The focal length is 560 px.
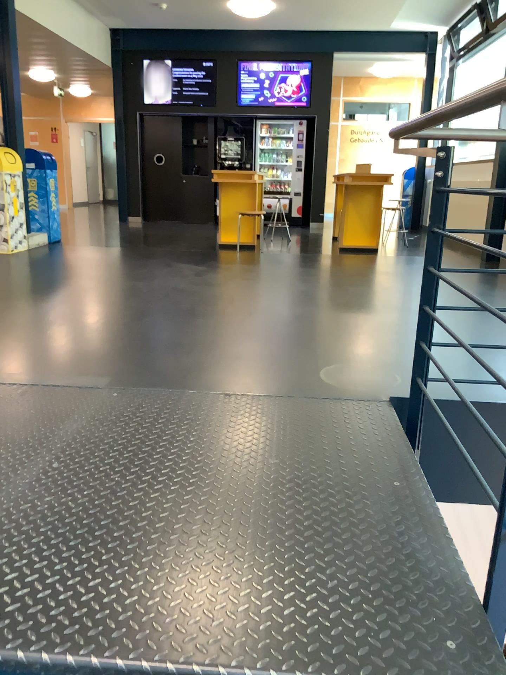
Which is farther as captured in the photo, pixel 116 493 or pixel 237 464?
pixel 237 464

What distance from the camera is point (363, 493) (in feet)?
5.03

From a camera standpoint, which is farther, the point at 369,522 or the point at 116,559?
the point at 369,522

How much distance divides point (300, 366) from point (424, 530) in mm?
1242

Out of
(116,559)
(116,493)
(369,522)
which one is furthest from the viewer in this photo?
(116,493)

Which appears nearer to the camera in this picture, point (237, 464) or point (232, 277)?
point (237, 464)

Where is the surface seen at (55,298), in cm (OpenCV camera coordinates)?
(-133, -22, 381)

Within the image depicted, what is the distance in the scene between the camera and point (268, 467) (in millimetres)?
1671

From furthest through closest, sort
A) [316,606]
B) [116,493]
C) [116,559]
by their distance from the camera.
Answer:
[116,493] > [116,559] > [316,606]

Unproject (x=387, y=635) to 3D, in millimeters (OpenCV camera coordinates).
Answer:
(251, 566, 1046)

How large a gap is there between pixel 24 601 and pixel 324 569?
62cm

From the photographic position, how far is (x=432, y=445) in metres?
2.16

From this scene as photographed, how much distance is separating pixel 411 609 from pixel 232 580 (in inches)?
14.4

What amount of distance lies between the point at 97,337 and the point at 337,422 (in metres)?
1.47

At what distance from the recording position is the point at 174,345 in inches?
112

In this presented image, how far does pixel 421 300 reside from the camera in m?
1.97

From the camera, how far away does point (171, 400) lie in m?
2.15

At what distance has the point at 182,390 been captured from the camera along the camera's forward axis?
7.41 ft

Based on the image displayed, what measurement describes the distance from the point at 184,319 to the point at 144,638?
2.42 meters

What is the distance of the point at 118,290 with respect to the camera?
161 inches

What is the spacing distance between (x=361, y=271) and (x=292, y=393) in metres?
2.95

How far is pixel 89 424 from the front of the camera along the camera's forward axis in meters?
1.93

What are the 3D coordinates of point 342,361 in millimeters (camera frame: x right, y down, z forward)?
(425, 146, 2645)
